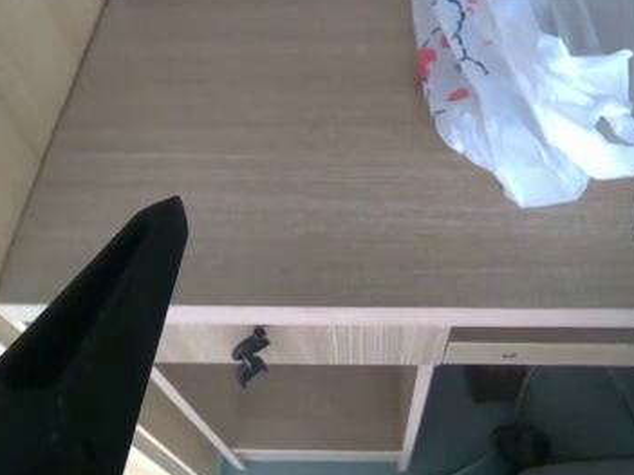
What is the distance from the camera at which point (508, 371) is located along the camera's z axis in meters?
1.059

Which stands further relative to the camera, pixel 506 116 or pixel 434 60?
pixel 434 60

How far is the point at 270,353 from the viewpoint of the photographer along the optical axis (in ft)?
1.587

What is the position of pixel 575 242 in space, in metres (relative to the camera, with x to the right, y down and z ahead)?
(0.182, 0.004, 0.405)

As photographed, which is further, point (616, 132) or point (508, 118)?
point (508, 118)

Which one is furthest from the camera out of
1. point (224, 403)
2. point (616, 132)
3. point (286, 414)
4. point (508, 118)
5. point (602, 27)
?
point (286, 414)

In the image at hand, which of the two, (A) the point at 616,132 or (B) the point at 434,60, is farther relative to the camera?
(B) the point at 434,60

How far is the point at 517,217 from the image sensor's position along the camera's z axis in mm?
418

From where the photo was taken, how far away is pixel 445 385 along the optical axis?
1.058 metres

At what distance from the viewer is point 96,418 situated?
9.1 cm

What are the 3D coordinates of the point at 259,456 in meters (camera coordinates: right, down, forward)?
(-0.092, 0.354, 0.963)

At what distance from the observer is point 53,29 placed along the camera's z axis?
18.55 inches

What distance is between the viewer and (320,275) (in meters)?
0.399

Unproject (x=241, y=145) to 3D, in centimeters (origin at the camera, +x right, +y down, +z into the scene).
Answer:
(-5.8, -7.2, 46.4)

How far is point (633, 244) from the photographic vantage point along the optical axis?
0.402 m

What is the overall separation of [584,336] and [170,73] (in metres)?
0.410

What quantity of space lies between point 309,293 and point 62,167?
0.717ft

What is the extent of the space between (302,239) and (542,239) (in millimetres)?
169

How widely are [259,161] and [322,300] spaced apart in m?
0.128

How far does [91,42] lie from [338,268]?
1.045ft

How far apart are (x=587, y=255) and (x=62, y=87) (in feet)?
1.395

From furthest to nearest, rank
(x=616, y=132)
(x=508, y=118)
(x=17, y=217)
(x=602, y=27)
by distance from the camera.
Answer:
(x=602, y=27)
(x=17, y=217)
(x=508, y=118)
(x=616, y=132)

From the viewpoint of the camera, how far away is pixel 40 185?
17.69 inches
